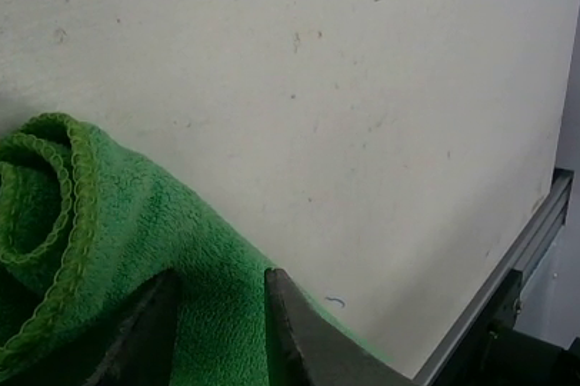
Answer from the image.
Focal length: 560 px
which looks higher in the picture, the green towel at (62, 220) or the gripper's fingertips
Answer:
the green towel at (62, 220)
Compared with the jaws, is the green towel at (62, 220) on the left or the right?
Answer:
left
